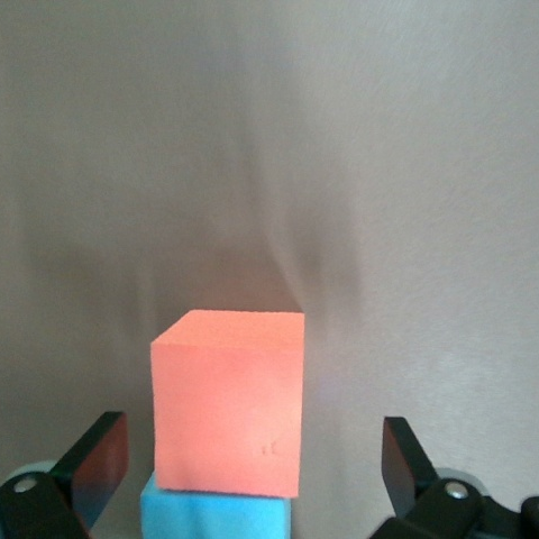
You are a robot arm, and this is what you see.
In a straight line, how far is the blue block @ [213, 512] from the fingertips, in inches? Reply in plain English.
Distance is 1.5in.
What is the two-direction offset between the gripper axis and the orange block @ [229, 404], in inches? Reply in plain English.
Needs 0.4in left and 0.5in up to point at the orange block @ [229, 404].
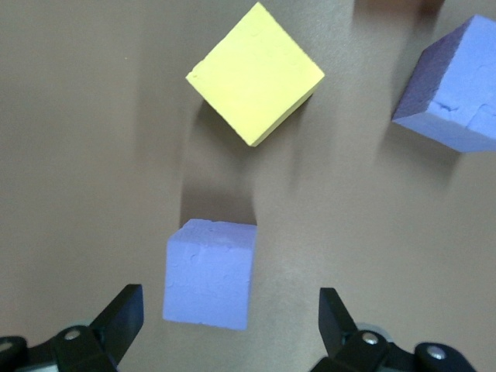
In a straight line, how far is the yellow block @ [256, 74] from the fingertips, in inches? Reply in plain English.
Distance is 5.3in.
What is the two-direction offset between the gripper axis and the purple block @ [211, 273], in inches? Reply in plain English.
Needs 0.6in left and 0.1in up to point at the purple block @ [211, 273].
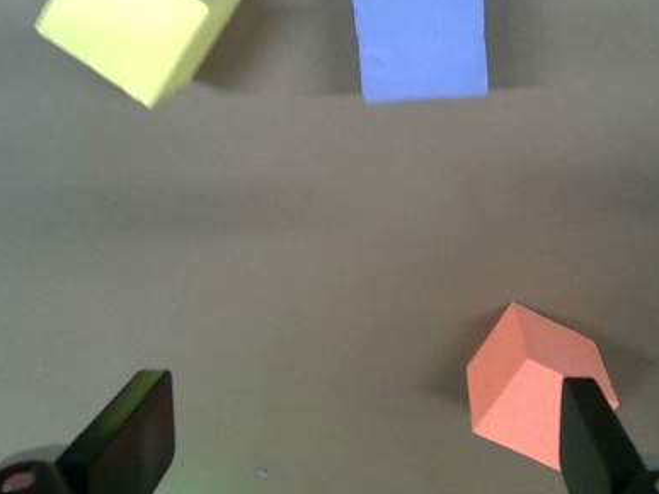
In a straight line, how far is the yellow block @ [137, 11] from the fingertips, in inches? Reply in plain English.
Distance is 8.8in.
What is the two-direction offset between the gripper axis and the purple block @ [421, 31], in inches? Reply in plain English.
Needs 0.6in right and 4.3in up to point at the purple block @ [421, 31].
